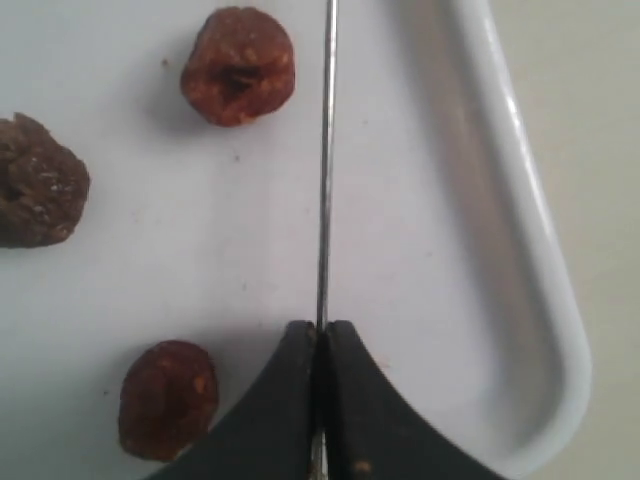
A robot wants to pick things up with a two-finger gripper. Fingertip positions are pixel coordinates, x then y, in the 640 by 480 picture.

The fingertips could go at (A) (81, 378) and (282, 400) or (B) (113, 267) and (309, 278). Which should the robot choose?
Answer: A

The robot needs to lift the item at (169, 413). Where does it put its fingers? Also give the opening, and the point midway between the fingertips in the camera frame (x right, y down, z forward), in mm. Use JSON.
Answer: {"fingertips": [[105, 332], [251, 429]], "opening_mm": 47, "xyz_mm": [-37, 43, 133]}

